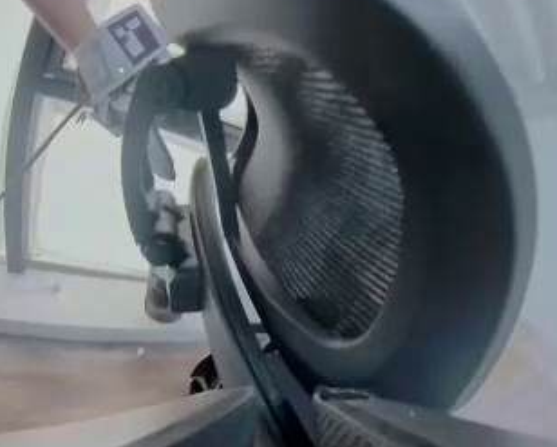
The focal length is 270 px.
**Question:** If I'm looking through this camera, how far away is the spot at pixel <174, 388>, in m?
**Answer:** The camera sees the spot at pixel <174, 388> at a depth of 0.995 m.

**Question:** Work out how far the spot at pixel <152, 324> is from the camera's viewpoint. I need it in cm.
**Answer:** Seen from the camera, the spot at pixel <152, 324> lies at a depth of 113.9 cm.

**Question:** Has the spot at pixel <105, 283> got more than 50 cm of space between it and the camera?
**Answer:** Yes.

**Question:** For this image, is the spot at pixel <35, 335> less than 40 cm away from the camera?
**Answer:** No.

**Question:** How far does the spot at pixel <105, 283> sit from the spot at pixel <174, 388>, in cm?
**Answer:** The distance of the spot at pixel <174, 388> from the spot at pixel <105, 283> is about 60.3 cm.

